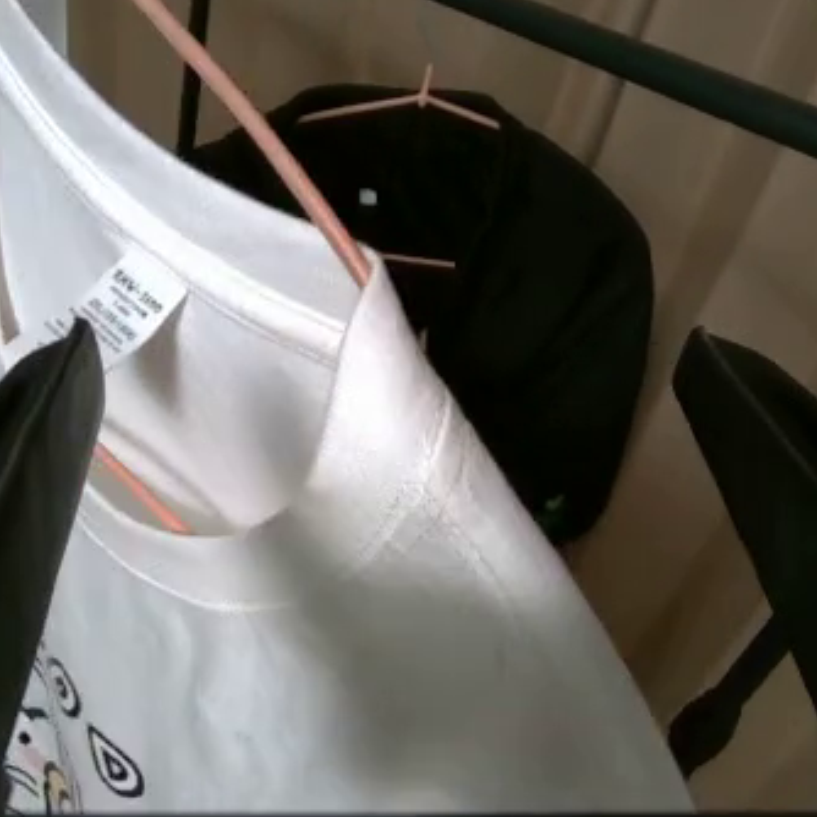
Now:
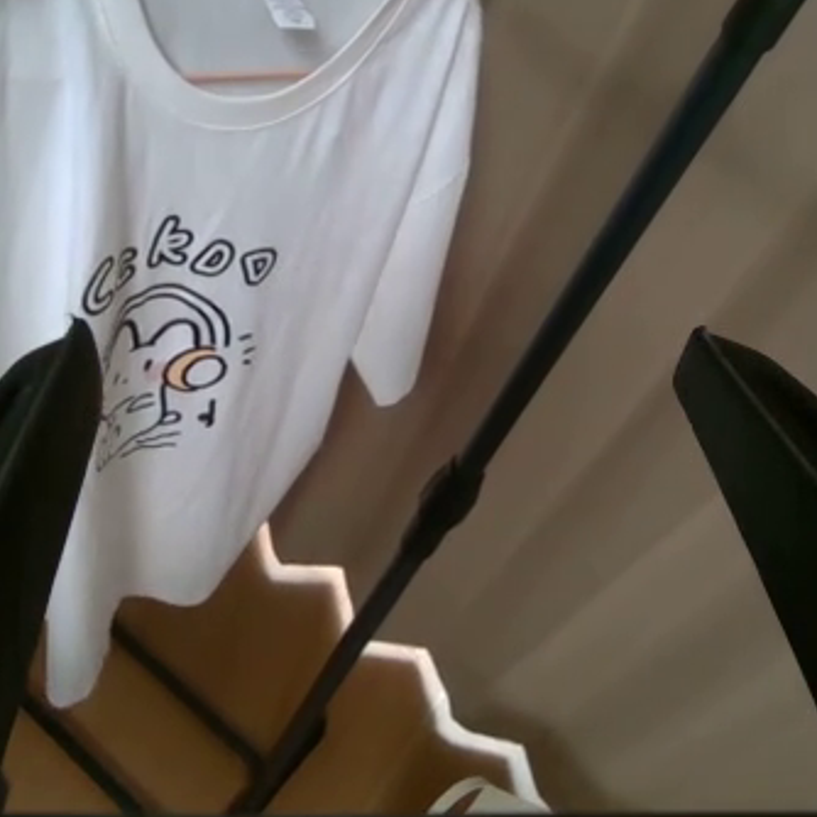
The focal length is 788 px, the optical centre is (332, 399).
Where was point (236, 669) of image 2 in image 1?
out of view
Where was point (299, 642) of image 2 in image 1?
out of view
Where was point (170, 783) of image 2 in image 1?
out of view
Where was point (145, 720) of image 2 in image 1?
out of view
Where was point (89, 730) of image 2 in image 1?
out of view
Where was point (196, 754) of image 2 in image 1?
out of view
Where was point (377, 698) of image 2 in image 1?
out of view
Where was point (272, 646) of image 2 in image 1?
out of view
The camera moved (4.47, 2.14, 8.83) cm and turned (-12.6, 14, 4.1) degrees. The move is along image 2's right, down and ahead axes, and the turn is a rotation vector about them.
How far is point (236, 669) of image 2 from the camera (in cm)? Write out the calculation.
Match in image 1: out of view, so can't triangulate
Depth ~ 118.9 cm
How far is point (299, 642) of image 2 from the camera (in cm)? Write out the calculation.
Match in image 1: out of view, so can't triangulate
Depth ~ 124.1 cm
